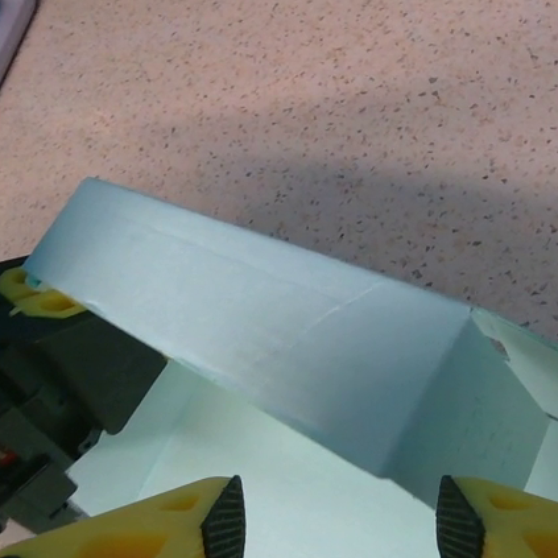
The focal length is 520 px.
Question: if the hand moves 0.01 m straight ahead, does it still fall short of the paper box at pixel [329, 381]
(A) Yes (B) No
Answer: A

